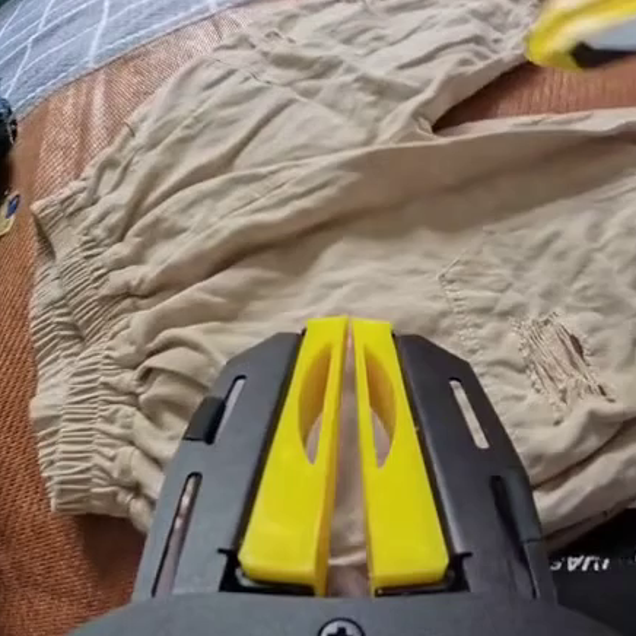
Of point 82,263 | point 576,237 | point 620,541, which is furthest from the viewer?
point 82,263

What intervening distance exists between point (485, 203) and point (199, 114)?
1.588ft

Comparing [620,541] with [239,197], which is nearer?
[620,541]

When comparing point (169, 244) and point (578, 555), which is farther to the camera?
point (169, 244)

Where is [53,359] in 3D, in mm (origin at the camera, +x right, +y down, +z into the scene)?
(-384, 58, 526)

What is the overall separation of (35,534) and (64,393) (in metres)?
0.21

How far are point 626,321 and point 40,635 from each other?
85.9 cm

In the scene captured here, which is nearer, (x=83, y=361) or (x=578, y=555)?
(x=578, y=555)

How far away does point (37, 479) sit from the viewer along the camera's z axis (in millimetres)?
476

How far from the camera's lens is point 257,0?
0.90 m

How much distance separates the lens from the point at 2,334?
1.942 ft

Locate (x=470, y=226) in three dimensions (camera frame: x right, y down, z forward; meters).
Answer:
(0.187, -0.113, 0.478)

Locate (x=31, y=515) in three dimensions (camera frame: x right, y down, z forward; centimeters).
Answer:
(-40.5, 27.0, 45.6)

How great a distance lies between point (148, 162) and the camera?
1.986 feet

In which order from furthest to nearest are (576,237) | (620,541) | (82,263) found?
(82,263) → (576,237) → (620,541)

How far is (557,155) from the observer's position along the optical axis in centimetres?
48.3

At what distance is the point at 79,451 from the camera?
0.41 m

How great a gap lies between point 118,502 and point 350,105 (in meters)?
0.62

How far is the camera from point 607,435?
34.3 centimetres

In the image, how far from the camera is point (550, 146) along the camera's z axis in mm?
481

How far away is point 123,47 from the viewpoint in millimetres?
940

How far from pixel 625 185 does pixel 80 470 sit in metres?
0.77

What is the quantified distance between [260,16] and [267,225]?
0.72 meters
